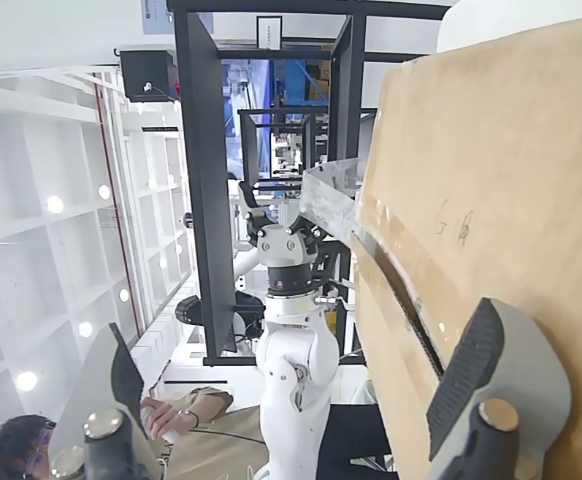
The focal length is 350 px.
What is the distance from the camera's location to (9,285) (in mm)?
3580

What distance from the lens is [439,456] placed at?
0.222 feet

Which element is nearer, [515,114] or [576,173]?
[576,173]

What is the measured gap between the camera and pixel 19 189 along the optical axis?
384.4 cm

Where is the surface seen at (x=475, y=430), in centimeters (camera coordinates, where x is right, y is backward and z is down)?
(3.6, -6.3, 3.8)

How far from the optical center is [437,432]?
0.074 m

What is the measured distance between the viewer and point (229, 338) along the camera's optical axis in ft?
3.121

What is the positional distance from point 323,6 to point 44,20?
12.081 ft

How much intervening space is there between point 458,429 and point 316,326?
0.387 m

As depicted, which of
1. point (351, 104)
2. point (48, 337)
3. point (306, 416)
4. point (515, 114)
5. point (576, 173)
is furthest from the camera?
point (48, 337)

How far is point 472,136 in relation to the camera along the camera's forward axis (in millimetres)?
132

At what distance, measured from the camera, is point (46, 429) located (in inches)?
32.47

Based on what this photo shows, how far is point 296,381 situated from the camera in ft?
1.401

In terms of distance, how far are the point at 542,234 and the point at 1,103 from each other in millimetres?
4796

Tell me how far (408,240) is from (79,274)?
16.974 feet

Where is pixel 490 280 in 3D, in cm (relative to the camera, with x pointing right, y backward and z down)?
(6.6, -11.1, 1.4)

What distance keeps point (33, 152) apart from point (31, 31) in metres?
1.301

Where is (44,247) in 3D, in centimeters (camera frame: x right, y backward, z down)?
(-277.8, -406.5, 9.7)

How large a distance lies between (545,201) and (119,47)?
13.335 ft

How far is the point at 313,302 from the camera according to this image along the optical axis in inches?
17.76

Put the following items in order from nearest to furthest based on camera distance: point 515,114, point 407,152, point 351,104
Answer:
point 515,114
point 407,152
point 351,104

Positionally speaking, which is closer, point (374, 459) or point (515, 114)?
point (515, 114)

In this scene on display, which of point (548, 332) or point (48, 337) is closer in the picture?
point (548, 332)
